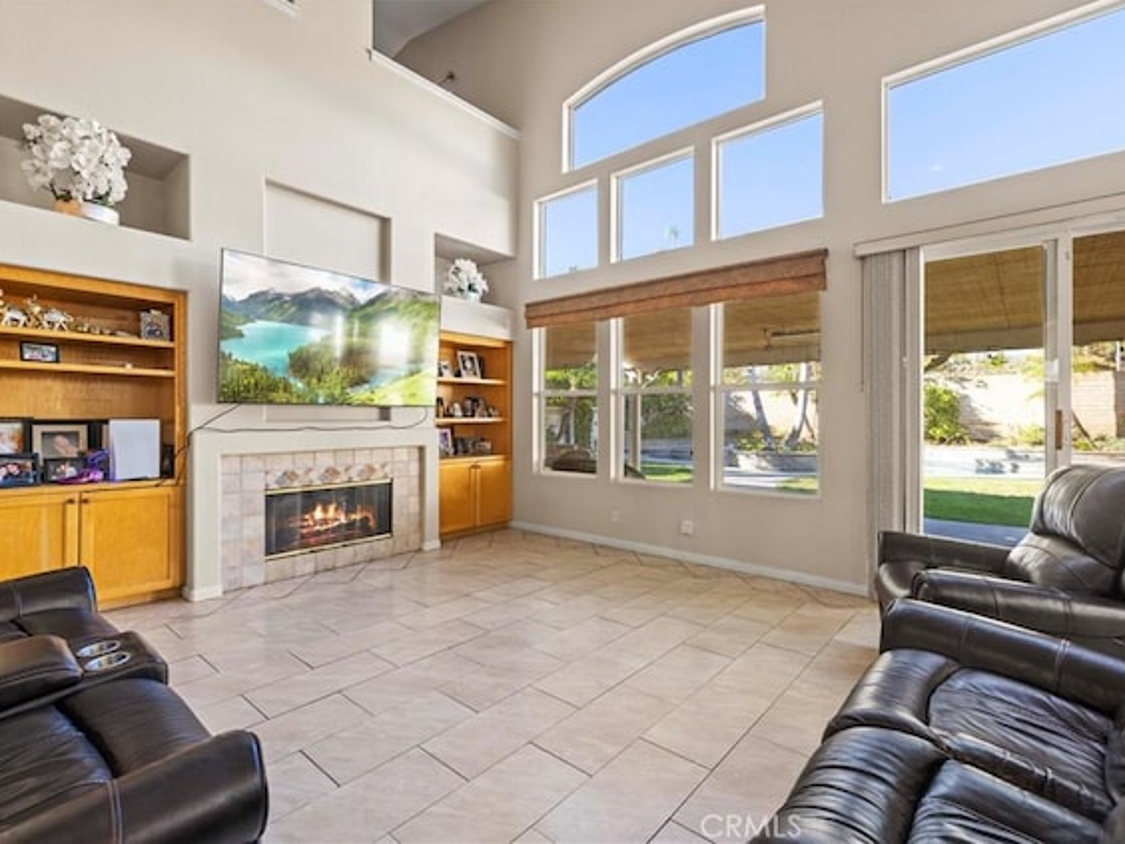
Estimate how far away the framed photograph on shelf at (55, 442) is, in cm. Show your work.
Edges: (30, 440), (88, 439)
Physical size ~ 37.9 cm
Size in the image = sqrt((88 - 30)**2 + (440 - 439)**2) = 58 px
Focal length ~ 570 px
Distance = focal length * physical size / size in the image = 570 * 37.9 / 58 = 372.5 cm
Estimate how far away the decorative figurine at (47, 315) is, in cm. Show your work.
Edges: (24, 306), (71, 330)
Physical size ~ 33.3 cm
Size in the image = sqrt((71 - 24)**2 + (330 - 306)**2) = 53 px
Distance = focal length * physical size / size in the image = 570 * 33.3 / 53 = 358.1 cm
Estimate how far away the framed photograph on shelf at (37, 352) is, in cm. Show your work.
Edges: (19, 351), (60, 353)
Physical size ~ 26.2 cm
Size in the image = sqrt((60 - 19)**2 + (353 - 351)**2) = 41 px
Distance = focal length * physical size / size in the image = 570 * 26.2 / 41 = 364.2 cm
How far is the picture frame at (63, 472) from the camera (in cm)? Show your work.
Edges: (42, 467), (83, 466)
Physical size ~ 26.2 cm
Size in the image = sqrt((83 - 42)**2 + (467 - 466)**2) = 41 px
Distance = focal length * physical size / size in the image = 570 * 26.2 / 41 = 364.2 cm
